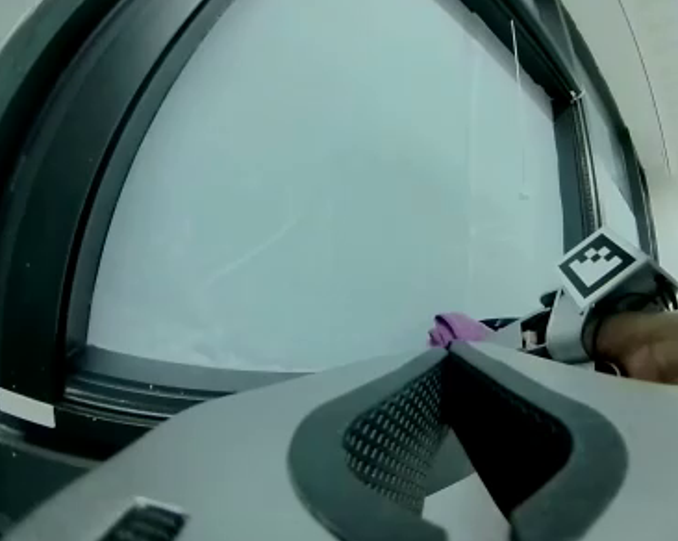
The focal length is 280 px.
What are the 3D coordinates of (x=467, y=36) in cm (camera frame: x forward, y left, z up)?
(40.0, -22.7, 47.7)

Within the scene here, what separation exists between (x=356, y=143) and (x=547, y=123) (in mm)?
650

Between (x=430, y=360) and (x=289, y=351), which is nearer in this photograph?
(x=430, y=360)

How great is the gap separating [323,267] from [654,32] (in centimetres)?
212.5

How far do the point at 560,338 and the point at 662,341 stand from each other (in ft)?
0.242

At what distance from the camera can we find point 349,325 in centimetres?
29.2

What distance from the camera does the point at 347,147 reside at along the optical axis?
29.3 cm

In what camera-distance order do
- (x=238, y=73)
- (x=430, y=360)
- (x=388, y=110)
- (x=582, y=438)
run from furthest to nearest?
(x=388, y=110) → (x=238, y=73) → (x=430, y=360) → (x=582, y=438)

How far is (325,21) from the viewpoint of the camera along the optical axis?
0.896 ft

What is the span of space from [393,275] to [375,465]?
0.828 ft

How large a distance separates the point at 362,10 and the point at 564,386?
18.10 inches

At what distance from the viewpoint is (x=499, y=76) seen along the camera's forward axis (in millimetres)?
445

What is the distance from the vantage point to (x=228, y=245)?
0.806 ft

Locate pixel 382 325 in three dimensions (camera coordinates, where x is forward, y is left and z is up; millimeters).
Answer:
(310, -45, -60)

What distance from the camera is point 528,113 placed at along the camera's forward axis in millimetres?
498

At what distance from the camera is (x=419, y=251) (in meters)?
0.336

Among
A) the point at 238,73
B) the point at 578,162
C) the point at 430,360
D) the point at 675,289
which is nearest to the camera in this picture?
the point at 430,360

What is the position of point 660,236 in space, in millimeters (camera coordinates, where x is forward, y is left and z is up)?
(1529, -3043, 175)

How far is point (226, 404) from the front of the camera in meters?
0.082

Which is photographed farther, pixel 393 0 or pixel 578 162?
pixel 578 162

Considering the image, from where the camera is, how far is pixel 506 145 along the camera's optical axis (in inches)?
17.30

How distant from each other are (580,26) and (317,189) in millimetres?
1767

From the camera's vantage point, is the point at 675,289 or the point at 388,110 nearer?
the point at 675,289
